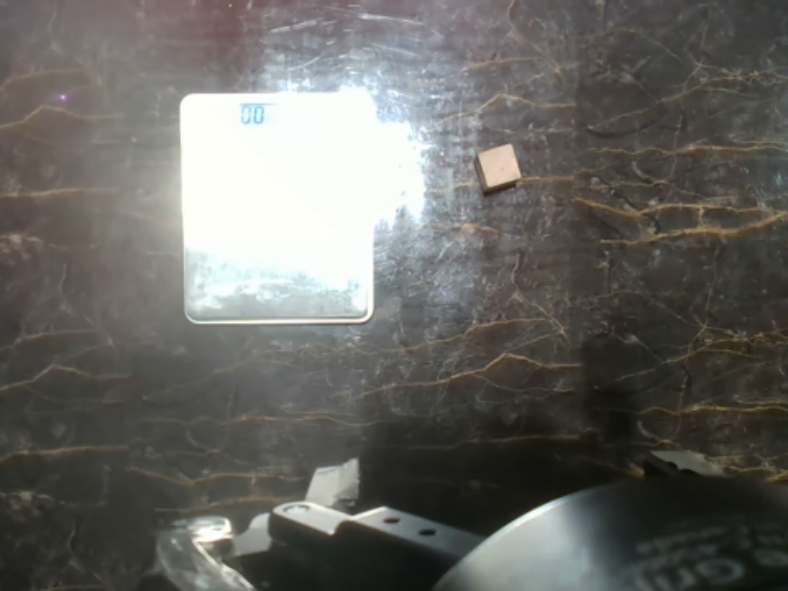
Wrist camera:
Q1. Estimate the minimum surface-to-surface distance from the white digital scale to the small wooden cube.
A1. ~1.8 in

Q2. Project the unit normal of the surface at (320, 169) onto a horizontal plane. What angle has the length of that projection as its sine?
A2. ~5°

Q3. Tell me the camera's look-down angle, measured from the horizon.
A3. ~88°

